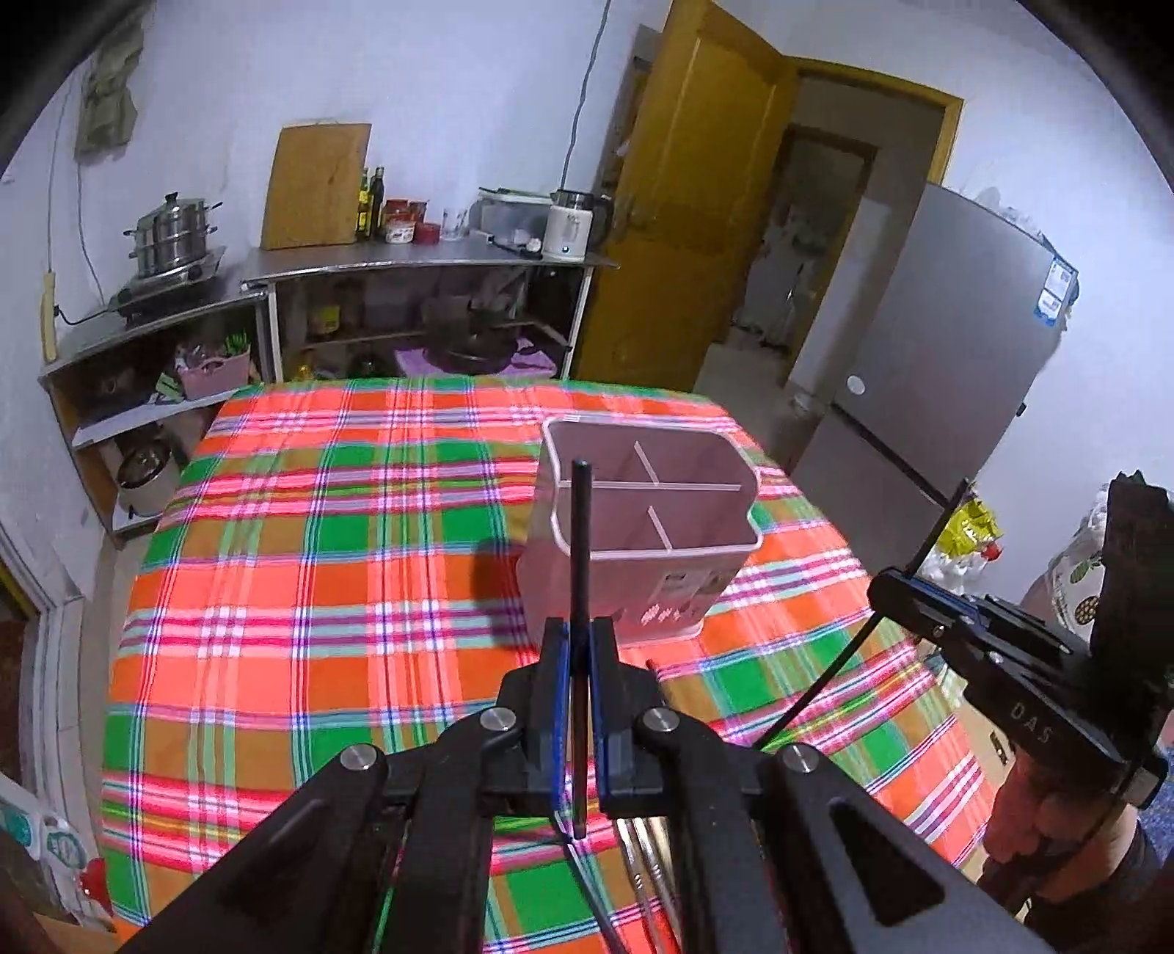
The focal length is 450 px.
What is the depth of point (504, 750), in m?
0.07
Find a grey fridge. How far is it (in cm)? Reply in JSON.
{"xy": [939, 359], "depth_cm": 85.1}
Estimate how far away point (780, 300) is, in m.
3.44
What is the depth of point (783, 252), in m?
3.12
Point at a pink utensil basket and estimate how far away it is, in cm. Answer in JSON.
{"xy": [674, 494], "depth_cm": 30.3}
